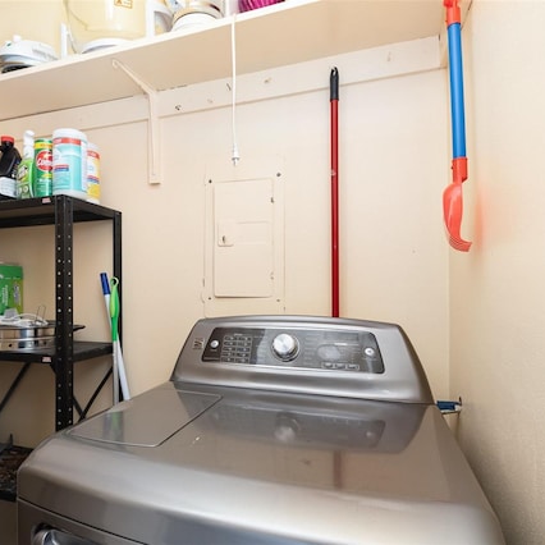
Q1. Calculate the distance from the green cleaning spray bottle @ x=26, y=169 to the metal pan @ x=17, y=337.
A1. Approximately 0.6 m.

